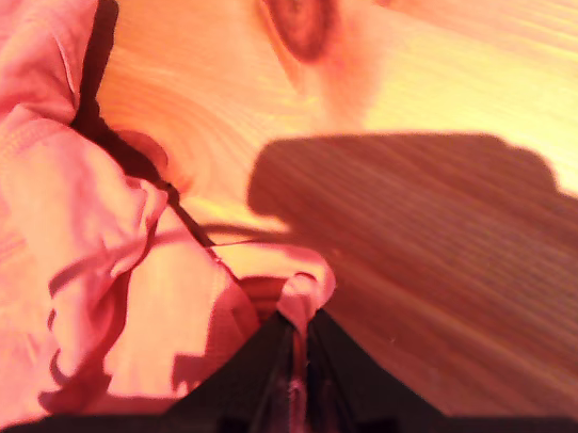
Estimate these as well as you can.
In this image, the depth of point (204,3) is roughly 7 inches.
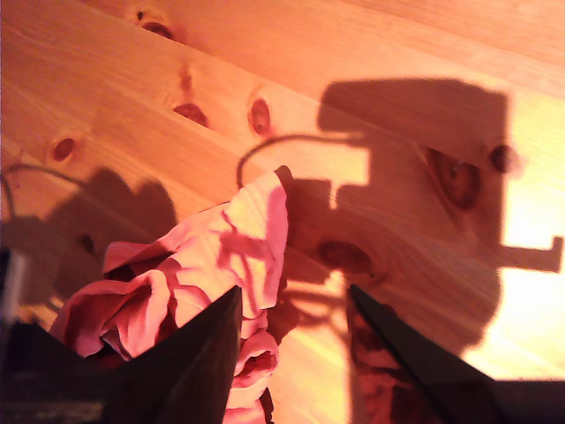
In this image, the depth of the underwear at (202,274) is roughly 10 inches.
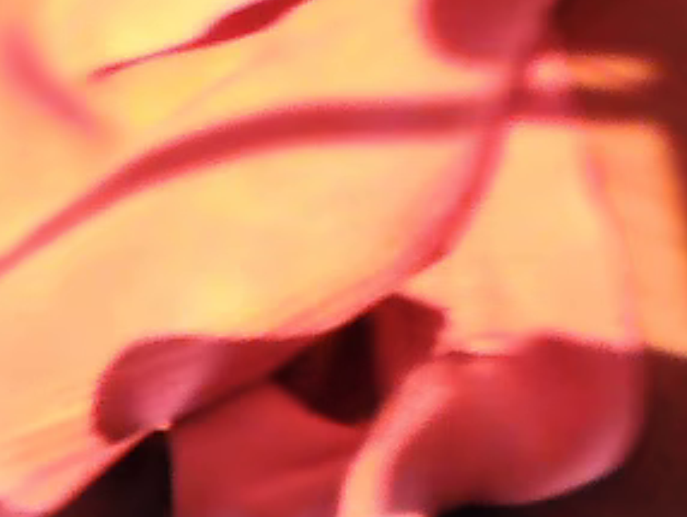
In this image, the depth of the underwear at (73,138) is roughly 5 inches.
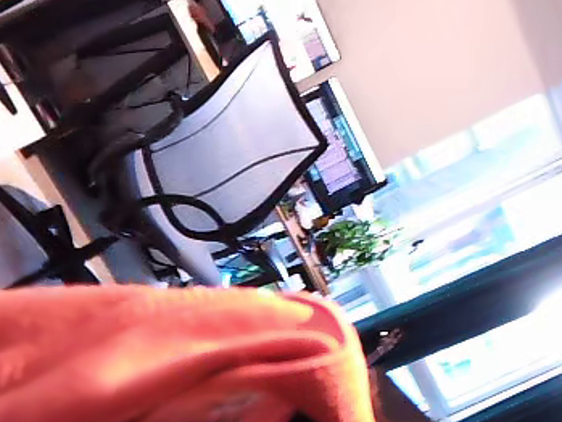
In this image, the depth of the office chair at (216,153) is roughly 97 inches.
